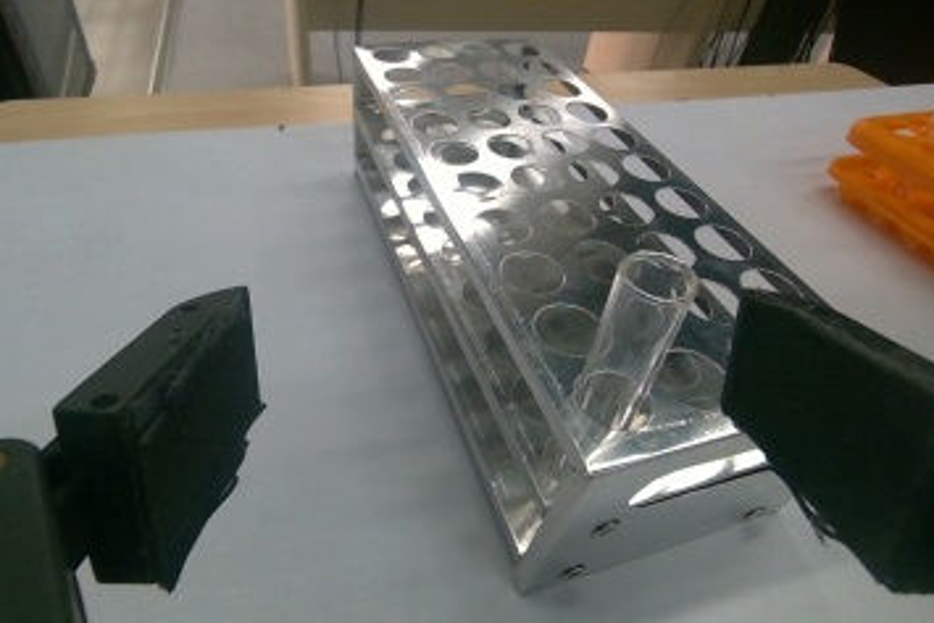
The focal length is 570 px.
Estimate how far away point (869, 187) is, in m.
0.334
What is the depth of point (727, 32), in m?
1.621
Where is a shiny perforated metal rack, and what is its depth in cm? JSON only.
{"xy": [519, 182], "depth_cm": 20.3}
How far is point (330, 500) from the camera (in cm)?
19.0
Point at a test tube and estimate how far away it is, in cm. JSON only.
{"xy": [653, 287], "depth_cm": 12.0}
